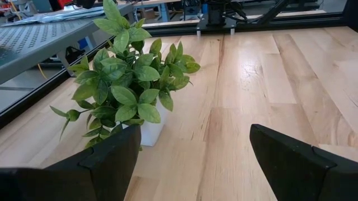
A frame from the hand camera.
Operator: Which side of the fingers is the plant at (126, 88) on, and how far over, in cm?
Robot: Roughly 6.1 cm to the left.
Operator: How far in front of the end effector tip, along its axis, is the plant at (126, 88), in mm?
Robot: 67 mm more.
